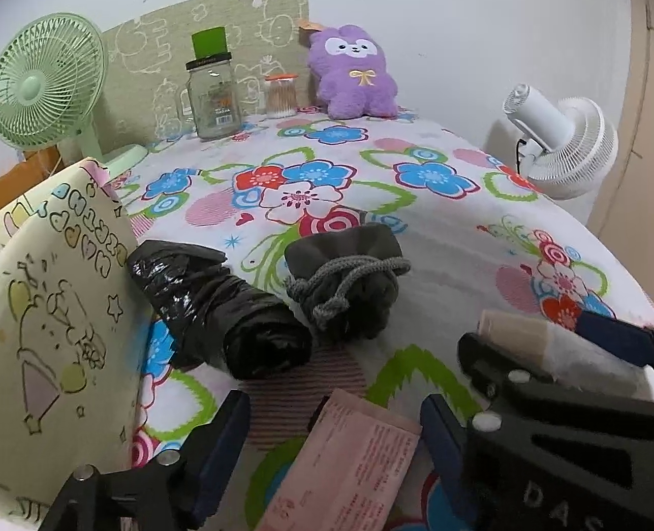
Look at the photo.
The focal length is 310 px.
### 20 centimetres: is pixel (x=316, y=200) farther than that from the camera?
yes

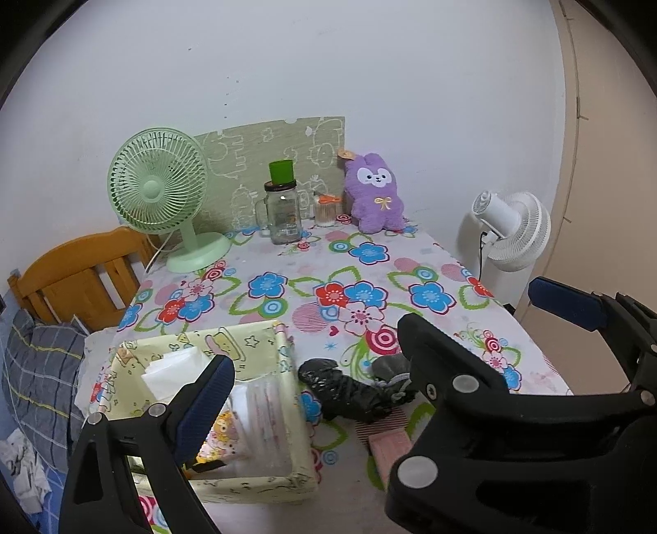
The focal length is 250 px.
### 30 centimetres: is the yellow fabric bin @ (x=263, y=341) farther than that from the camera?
no

